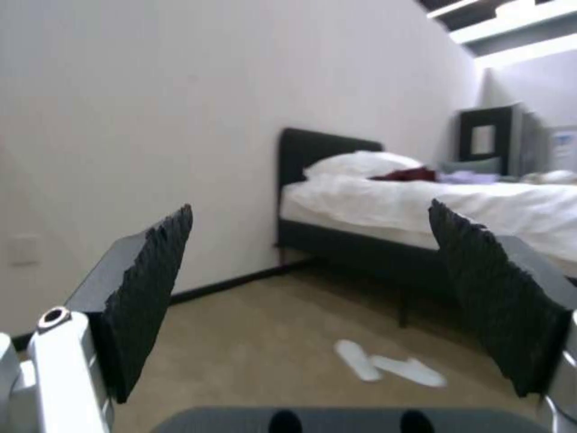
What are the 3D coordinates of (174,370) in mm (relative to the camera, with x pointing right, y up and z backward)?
(-479, -482, -1213)

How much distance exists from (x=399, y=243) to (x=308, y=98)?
4.233ft

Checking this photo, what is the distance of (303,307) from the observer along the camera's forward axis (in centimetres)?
180.5

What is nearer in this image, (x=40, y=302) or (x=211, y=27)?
(x=40, y=302)

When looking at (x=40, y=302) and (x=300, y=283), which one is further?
(x=300, y=283)

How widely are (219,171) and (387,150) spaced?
2159 millimetres

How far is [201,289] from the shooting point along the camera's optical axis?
1898 mm

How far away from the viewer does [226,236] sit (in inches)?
78.90

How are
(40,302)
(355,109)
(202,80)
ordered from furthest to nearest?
1. (355,109)
2. (202,80)
3. (40,302)

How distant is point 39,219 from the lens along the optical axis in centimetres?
132.4

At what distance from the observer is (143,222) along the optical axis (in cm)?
162.7

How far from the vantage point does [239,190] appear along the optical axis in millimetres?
2047

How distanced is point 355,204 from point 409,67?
2.50 meters

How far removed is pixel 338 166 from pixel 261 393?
1.39 m

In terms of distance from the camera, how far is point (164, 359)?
1.28 meters

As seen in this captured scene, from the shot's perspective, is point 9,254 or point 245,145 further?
point 245,145

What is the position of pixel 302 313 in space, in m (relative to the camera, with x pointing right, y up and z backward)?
(0.076, -0.428, -1.718)

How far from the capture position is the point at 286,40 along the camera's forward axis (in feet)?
7.29

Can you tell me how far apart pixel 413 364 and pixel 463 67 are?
4.83 metres

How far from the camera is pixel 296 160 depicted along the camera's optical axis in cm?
231.8

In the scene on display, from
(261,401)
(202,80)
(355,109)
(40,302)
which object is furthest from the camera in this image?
(355,109)

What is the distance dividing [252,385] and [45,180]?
3.816 feet

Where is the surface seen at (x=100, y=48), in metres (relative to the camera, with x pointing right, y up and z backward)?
(-0.927, 0.618, -1.426)
